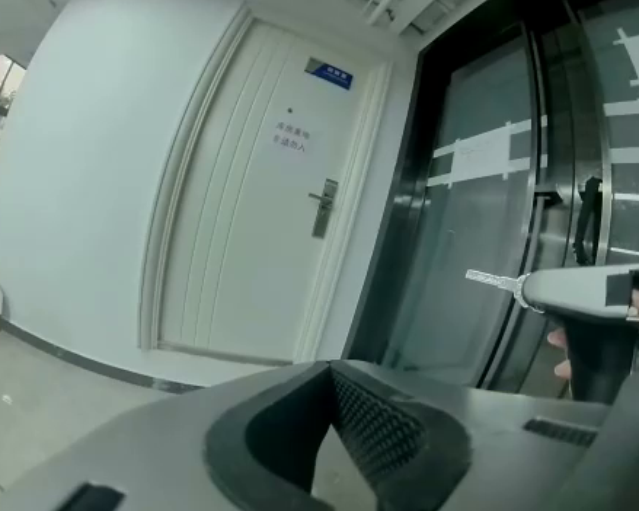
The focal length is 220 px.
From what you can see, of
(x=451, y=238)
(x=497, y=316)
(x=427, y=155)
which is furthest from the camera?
(x=427, y=155)

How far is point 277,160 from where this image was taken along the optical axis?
1.120 metres

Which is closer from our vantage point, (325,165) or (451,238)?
(451,238)

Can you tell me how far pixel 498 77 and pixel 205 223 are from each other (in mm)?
1688

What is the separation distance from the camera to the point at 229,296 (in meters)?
1.157

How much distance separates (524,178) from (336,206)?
0.900 m

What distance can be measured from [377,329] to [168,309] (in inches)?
47.80

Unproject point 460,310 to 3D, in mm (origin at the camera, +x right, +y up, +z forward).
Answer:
(574, -228, 787)

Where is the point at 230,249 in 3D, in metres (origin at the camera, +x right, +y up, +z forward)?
(-0.471, 0.031, 1.126)

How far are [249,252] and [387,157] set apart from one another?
98.1 centimetres

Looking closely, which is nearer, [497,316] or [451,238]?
[497,316]

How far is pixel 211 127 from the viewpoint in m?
1.006

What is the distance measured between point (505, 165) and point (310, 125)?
0.988m

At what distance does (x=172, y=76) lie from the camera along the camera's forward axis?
2.815 ft

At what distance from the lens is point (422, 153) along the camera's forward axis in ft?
3.892

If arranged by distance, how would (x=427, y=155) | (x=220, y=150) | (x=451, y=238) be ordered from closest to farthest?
1. (x=451, y=238)
2. (x=220, y=150)
3. (x=427, y=155)

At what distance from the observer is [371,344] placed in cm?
126.3

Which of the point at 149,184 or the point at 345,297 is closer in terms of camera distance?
the point at 149,184

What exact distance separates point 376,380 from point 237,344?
51.83 inches

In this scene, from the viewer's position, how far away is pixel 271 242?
1.174 meters

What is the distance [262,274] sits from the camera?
1.185 meters

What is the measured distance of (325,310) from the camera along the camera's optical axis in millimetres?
1248

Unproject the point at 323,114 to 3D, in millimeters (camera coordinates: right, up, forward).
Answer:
(19, 813, 1137)
